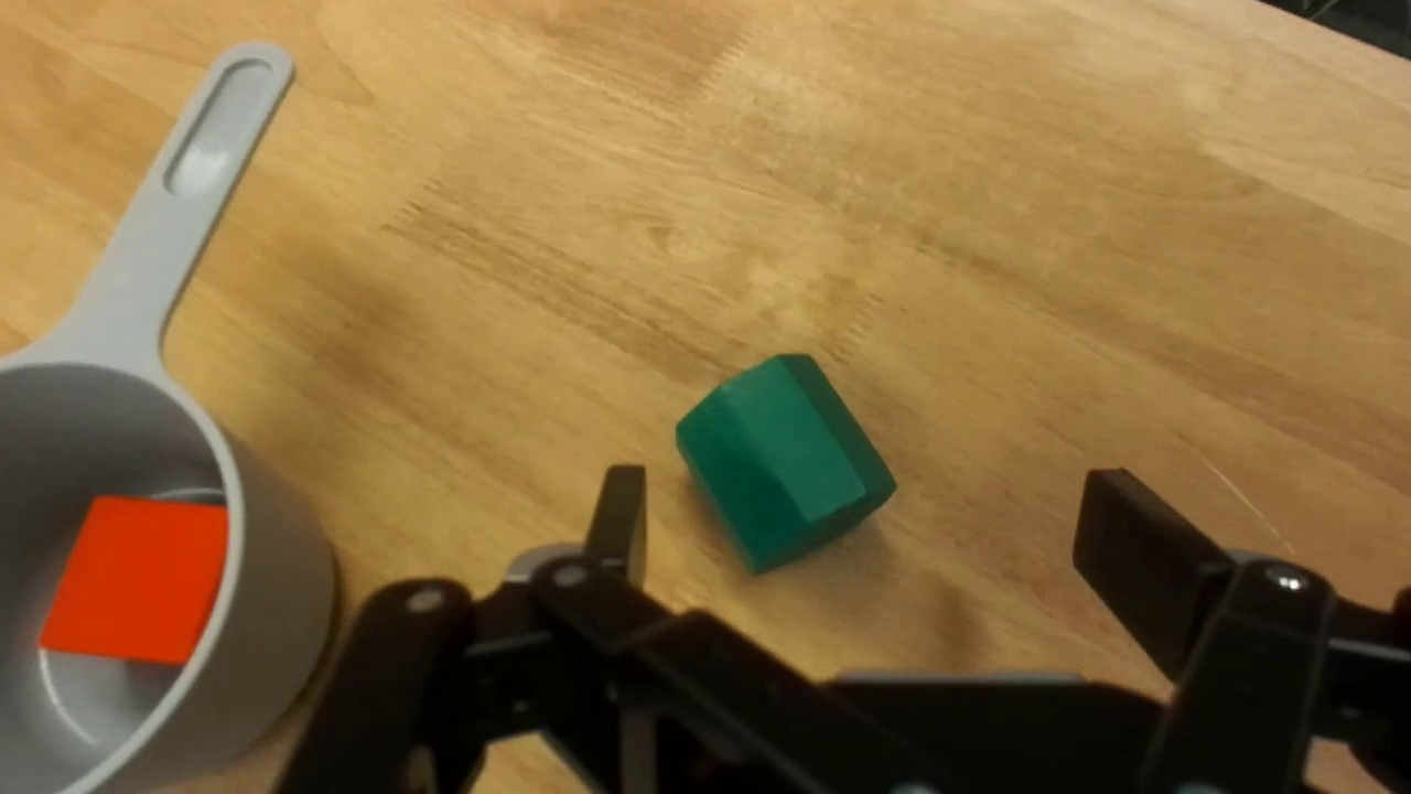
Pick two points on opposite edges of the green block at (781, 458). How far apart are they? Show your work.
Real size ≈ 3.7 cm
Opposite edges: (710, 502), (852, 416)
Size in the image = √((852 − 710)² + (502 − 416)²) = 166 px
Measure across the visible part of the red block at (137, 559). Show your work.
Real size ≈ 3.3 cm
Opposite edges: (124, 659), (145, 499)
Size in the image = √((145 − 124)² + (659 − 499)²) = 161 px
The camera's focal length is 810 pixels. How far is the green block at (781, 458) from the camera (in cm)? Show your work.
Distance = focal length × real size ÷ size in the image = 810 × 3.7 ÷ 166 = 18.1 cm
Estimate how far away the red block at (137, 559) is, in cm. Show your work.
Distance = focal length × real size ÷ size in the image = 810 × 3.3 ÷ 161 = 16.6 cm
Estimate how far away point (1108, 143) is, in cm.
24.8
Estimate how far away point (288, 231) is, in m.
0.236
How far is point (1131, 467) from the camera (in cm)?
21.0
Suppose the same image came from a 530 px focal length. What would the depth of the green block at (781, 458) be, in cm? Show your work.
Distance = focal length × real size ÷ size in the image = 530 × 3.7 ÷ 166 = 11.8 cm
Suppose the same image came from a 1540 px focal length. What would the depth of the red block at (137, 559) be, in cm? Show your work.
Distance = focal length × real size ÷ size in the image = 1540 × 3.3 ÷ 161 = 31.6 cm
